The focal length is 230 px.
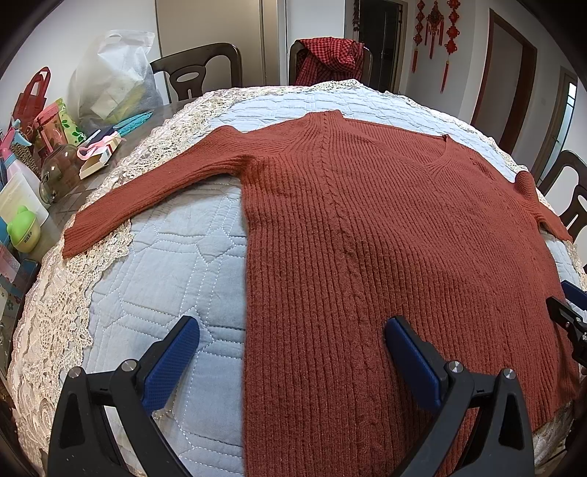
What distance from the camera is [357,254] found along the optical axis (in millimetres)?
128

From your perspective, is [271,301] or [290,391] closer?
[290,391]

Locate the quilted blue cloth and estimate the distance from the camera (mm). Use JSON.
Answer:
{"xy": [176, 264], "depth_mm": 135}

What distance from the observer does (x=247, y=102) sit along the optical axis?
36.6 cm

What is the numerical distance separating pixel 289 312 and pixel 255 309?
0.017m

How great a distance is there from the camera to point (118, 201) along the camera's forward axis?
0.171m

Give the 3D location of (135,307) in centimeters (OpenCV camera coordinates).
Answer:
(-9.6, 3.4, 11.3)

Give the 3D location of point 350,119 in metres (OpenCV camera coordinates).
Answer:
(0.089, -0.198, 0.285)

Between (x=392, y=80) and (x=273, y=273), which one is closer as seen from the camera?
(x=273, y=273)

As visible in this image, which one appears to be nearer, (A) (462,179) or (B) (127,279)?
(B) (127,279)

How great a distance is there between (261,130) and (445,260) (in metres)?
0.243

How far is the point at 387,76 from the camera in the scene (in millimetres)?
2457

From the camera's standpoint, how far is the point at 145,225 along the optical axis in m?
0.158

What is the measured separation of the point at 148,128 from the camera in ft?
1.191

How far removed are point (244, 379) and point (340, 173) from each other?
0.167 m

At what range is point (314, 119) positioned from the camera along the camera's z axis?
257mm

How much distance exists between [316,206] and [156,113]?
0.602 metres

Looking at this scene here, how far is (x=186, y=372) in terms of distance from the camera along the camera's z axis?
0.094m
